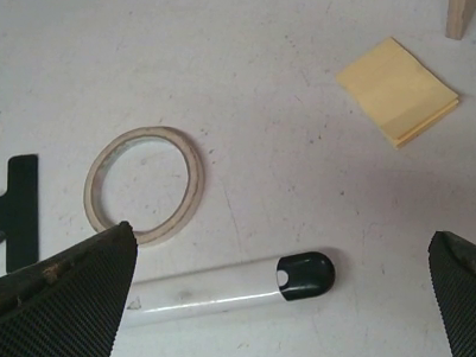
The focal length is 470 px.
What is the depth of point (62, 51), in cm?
42.3
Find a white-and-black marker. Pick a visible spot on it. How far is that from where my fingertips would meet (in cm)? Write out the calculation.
Where the fingertips would meet: at (282, 238), depth ~ 14.9 cm
White-and-black marker: at (300, 276), depth ~ 28.2 cm
Ahead = object depth - fingertip depth = 28.2 - 14.9 = 13.3 cm
Right of the fingertips ~ 1.0 cm
Down from the fingertips ~ 3.8 cm
Straight-line distance = sqrt(ahead**2 + right**2 + down**2) = sqrt(13.3**2 + 1.0**2 + 3.8**2) = 13.9 cm
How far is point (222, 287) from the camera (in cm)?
29.5
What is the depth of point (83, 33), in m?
0.424
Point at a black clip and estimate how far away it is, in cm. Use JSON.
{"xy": [7, 217], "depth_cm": 35.7}
